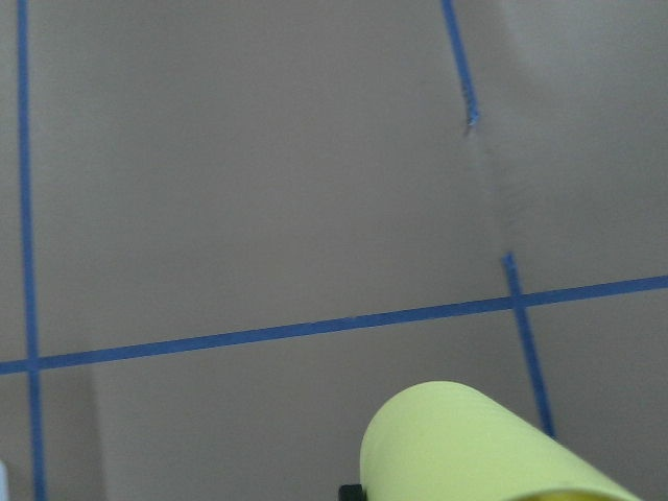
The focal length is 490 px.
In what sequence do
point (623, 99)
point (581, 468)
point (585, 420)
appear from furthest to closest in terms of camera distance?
point (623, 99) > point (585, 420) > point (581, 468)

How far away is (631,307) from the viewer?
1.256ft

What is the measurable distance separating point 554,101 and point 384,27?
16.4 cm

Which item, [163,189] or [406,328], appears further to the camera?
[163,189]

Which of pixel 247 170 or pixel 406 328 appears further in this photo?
pixel 247 170

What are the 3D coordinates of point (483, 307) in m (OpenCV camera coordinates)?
(0.120, 0.043, 0.390)

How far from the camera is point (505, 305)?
38.9 centimetres

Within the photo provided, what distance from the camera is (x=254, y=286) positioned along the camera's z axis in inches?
15.85

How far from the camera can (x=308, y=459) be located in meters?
0.375

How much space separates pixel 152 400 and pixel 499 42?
42.5cm

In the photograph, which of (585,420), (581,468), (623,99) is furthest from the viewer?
(623,99)

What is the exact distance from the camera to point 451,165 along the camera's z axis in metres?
0.413

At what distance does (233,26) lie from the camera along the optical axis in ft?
1.470

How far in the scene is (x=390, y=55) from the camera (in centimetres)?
43.5

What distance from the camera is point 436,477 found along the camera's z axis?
0.118m

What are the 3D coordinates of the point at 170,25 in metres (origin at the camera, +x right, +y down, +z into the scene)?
(-0.153, -0.212, 0.451)

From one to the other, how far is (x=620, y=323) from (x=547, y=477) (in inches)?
12.76

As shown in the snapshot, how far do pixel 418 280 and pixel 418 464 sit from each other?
27.3 cm

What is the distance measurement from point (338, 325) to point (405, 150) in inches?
6.26

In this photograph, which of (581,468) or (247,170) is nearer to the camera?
(581,468)

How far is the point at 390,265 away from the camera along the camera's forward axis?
15.74 inches

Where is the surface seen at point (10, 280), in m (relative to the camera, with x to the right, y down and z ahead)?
(-0.277, 0.023, 0.414)

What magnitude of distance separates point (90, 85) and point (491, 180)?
36.9cm
